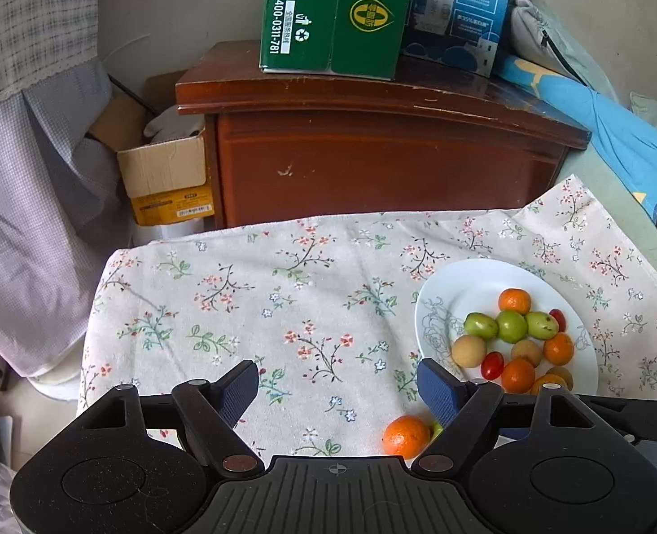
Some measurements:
Operator: How far is the spot at (538, 167) from the wooden cabinet @ (383, 154)?
Robot: around 23.0 cm
Operator: Pick the nearer of the wooden cabinet @ (383, 154) and the spot at (187, 313).
Robot: the spot at (187, 313)
Operator: Which is nearer to us in this shot, the spot at (510, 313) or the spot at (538, 167)?
Robot: the spot at (510, 313)
Operator: From where this photo was taken, how far away is the spot at (327, 294)?
Robot: around 29.9 cm
Operator: Of the two, the spot at (580, 320) and the spot at (485, 15), which one is farther back?
Robot: the spot at (485, 15)
Operator: Give the depth of the spot at (79, 265) relative to the camera.
Robot: around 36.4 cm
Operator: How far is the spot at (485, 15) from the spot at (79, 265)?
Robot: around 70.1 cm
